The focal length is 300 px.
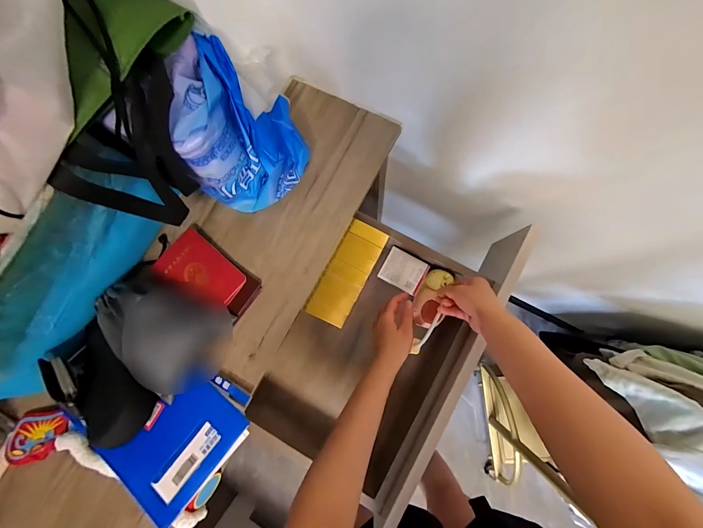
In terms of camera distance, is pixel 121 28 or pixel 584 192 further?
pixel 584 192

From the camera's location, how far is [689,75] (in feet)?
1.22

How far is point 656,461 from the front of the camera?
0.25 meters

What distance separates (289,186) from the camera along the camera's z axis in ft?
1.55

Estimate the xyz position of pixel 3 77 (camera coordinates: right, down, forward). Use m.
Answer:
(-0.281, -0.151, 0.243)

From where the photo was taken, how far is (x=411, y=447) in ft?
1.60

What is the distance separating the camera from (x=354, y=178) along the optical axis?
491 millimetres

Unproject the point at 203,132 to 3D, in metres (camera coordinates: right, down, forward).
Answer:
(-0.160, -0.142, 0.325)

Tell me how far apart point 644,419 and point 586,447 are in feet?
1.45

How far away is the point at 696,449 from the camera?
0.48 metres

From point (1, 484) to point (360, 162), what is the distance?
73.5 centimetres

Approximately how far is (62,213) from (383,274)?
462 mm

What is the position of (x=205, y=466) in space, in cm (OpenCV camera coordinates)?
(-20.5, 28.4, 42.1)

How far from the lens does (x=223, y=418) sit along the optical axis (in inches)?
17.19

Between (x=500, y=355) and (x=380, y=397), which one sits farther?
(x=380, y=397)

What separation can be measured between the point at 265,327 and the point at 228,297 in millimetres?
74

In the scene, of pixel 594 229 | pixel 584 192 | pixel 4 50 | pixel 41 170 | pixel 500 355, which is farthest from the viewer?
pixel 594 229

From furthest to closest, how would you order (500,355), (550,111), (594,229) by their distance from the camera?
1. (594,229)
2. (550,111)
3. (500,355)

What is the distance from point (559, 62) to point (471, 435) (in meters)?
1.19

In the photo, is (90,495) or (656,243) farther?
(656,243)

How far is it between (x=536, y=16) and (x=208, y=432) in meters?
0.75

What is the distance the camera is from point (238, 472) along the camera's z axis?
1138 mm

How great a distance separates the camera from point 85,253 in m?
0.40
